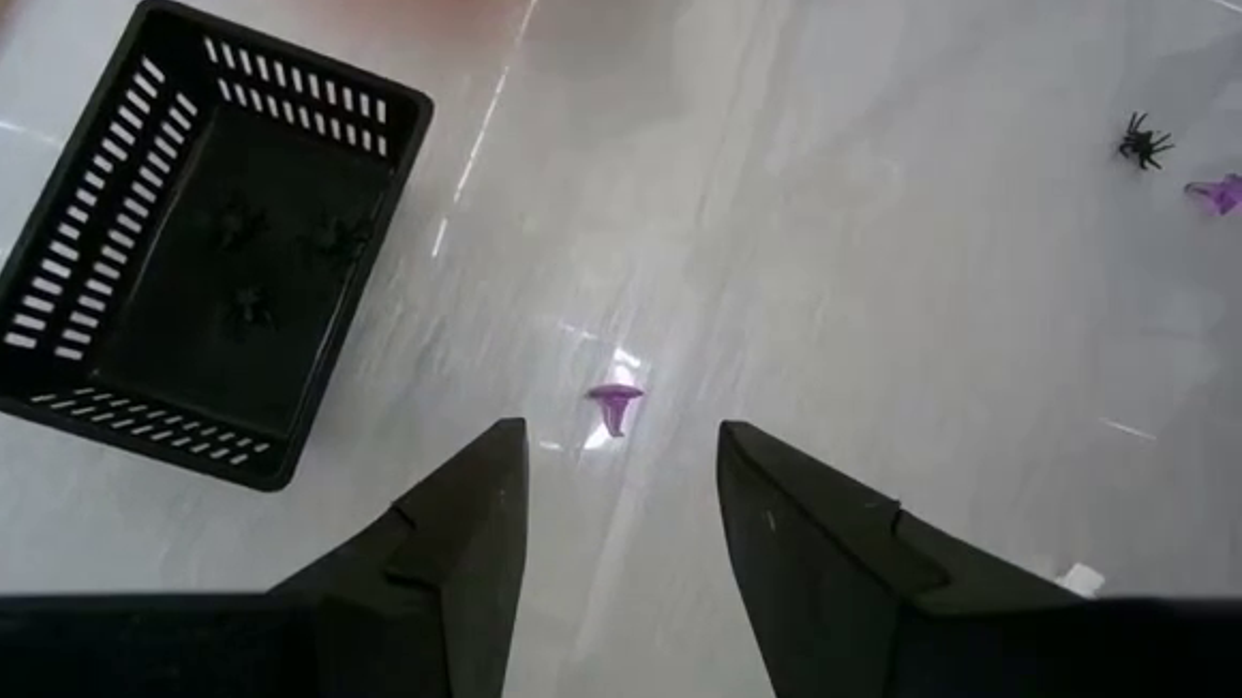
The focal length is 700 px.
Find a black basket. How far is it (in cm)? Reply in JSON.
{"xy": [195, 240], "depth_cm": 28.8}
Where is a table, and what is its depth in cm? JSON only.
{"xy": [900, 219], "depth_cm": 34.8}
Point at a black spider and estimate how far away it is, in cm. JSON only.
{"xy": [1146, 142], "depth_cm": 37.9}
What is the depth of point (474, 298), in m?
0.308
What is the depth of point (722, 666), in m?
0.299
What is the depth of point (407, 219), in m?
0.310
